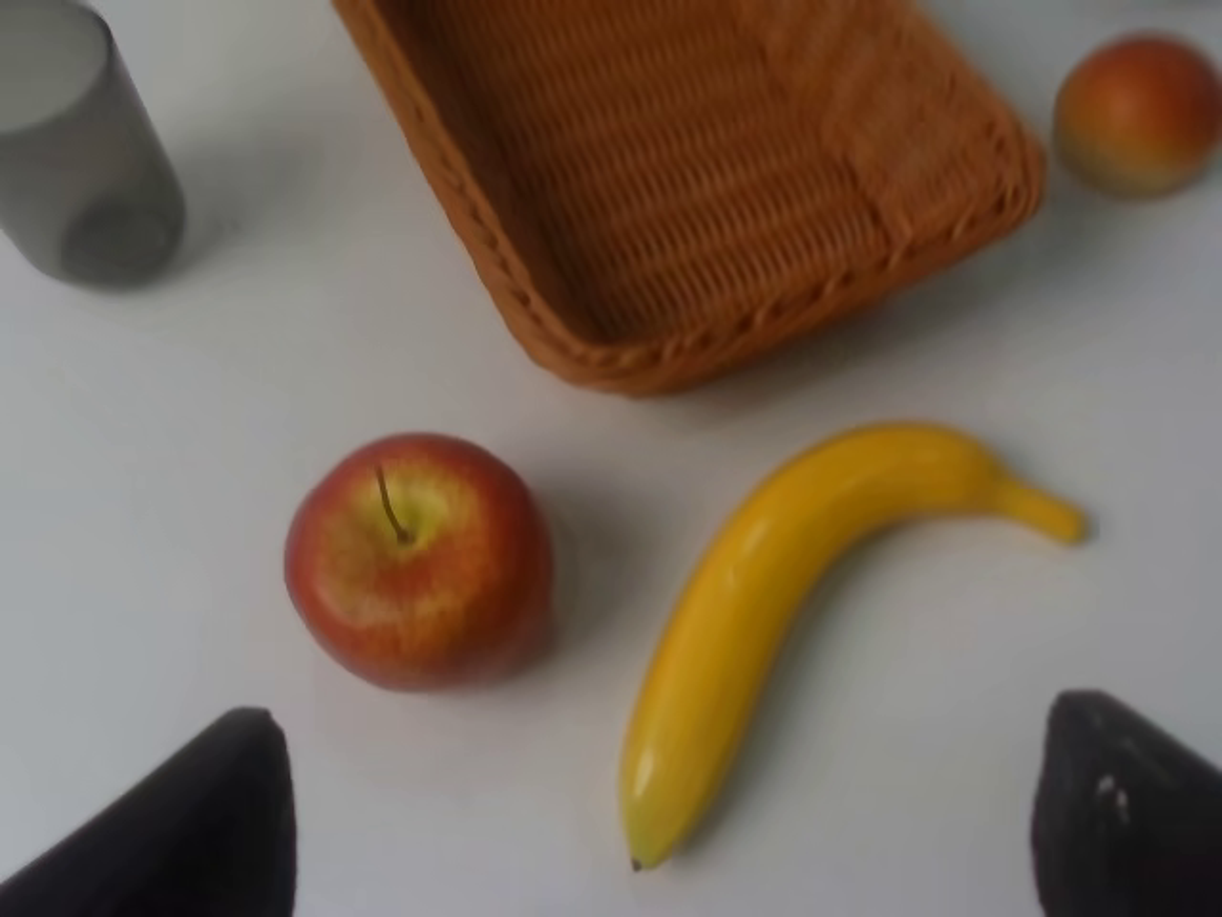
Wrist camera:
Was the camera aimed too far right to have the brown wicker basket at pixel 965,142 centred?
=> No
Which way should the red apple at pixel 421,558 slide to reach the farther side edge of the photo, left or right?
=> Right
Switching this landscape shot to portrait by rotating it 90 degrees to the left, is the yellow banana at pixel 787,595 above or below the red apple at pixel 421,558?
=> Above
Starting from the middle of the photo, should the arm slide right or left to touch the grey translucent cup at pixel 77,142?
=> Left
